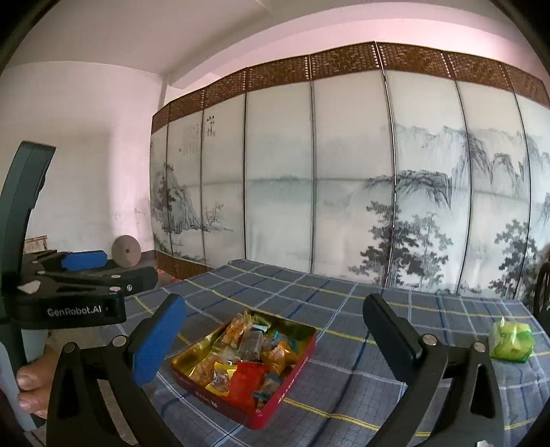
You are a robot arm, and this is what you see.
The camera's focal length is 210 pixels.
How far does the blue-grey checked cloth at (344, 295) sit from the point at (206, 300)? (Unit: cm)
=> about 45cm
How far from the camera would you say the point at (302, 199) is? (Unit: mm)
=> about 1326mm
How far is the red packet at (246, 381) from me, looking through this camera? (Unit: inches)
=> about 12in
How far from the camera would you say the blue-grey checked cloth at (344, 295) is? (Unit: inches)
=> about 26in
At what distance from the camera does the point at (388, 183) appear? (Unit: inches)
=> about 41in
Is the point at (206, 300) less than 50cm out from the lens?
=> no
